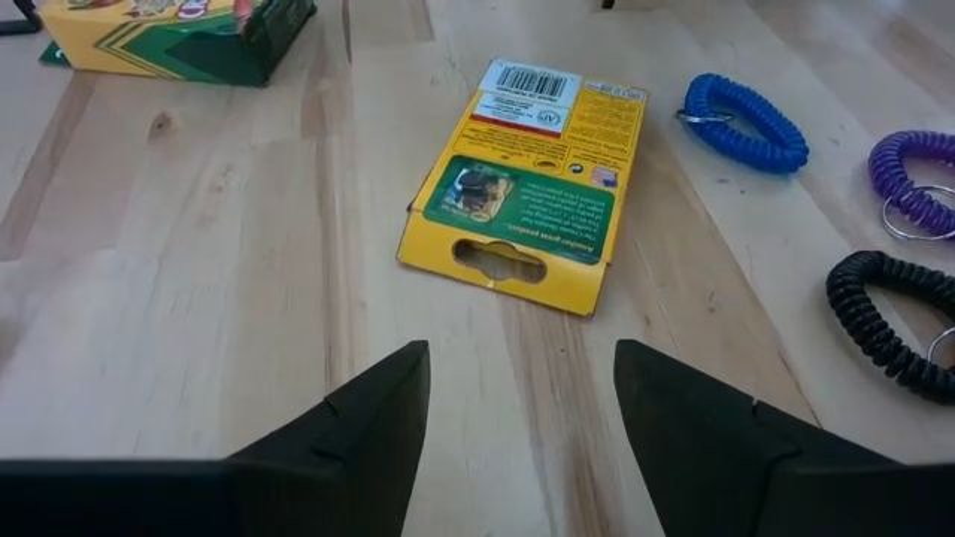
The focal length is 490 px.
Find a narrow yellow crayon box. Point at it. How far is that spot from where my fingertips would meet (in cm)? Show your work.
Where the fingertips would meet: pixel (526, 357), depth ≈ 11.0 cm
Narrow yellow crayon box: pixel (518, 200), depth ≈ 17.1 cm
Ahead = object depth - fingertip depth = 17.1 - 11.0 = 6.1 cm
Right of the fingertips ≈ 0.3 cm
Down from the fingertips ≈ -4.5 cm
Straight-line distance = sqrt(ahead^2 + right^2 + down^2) = sqrt(6.1^2 + 0.3^2 + (-4.5)^2) = 7.6 cm
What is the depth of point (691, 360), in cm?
14.6
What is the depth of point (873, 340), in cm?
14.4
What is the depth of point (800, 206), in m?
0.184
